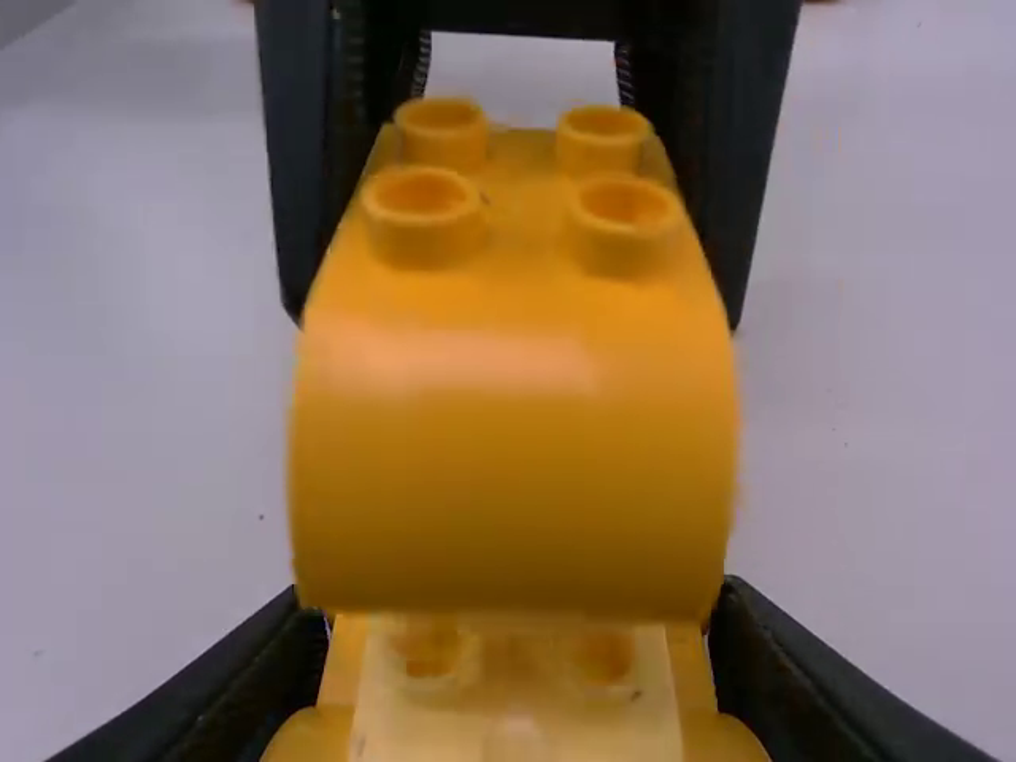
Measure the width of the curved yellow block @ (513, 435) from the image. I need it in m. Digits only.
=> 0.034
